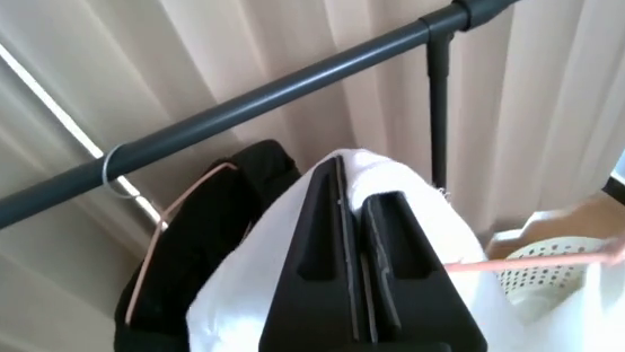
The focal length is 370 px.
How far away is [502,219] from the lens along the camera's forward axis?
107.8cm

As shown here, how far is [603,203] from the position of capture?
1.32 m

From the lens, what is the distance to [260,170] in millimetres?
492

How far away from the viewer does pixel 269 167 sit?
19.84 inches

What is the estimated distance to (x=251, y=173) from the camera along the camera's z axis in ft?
1.58
